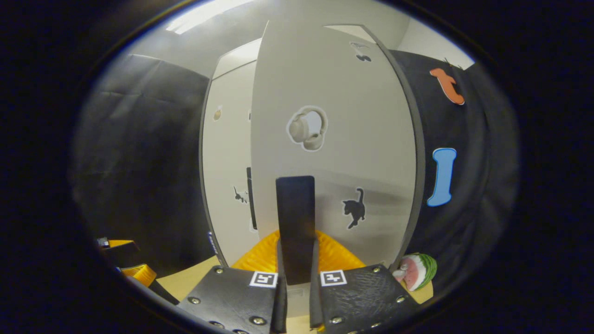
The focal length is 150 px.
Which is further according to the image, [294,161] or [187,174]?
[187,174]

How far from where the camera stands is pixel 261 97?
0.168 meters

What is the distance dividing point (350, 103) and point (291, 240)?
17.7cm

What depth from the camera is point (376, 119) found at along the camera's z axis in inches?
5.70

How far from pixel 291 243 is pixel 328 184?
0.259ft

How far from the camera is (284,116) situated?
162 millimetres

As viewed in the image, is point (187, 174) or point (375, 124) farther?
point (187, 174)

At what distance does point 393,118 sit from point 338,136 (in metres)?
0.082

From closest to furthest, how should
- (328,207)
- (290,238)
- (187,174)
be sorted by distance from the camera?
(290,238), (328,207), (187,174)

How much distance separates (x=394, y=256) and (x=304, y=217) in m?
0.173

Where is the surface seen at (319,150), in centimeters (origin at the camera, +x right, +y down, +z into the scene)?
(2.3, -2.4, 15.5)

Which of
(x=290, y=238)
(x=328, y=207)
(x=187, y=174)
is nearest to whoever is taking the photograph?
(x=290, y=238)

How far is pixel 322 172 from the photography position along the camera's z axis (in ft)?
0.512

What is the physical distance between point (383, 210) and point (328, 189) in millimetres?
75

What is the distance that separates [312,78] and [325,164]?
0.123 m

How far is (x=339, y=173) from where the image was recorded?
0.503 ft

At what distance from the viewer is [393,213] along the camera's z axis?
0.487 ft

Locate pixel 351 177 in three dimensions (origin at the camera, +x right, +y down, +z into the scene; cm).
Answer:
(5.7, 0.8, 15.2)

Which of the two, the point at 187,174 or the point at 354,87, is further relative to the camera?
the point at 187,174

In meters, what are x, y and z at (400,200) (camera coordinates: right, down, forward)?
(0.124, 0.041, 0.147)

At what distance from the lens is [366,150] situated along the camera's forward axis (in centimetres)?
14.8

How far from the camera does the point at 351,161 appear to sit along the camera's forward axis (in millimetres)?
151

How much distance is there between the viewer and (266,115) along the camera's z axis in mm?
167
